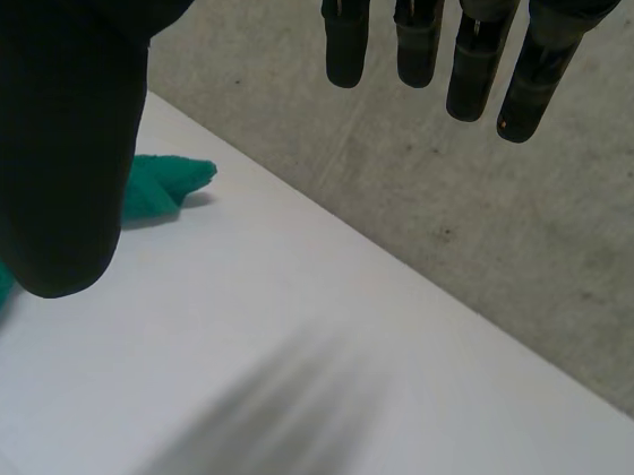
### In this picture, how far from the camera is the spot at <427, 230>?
66.3 centimeters.

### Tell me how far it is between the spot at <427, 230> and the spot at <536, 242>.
15.0 centimeters.

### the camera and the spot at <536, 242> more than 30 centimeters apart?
Yes.

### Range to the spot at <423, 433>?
38.6 centimeters.

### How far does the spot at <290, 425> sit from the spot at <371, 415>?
7.9 centimeters.

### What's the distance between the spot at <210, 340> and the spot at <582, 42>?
54.6 centimeters.

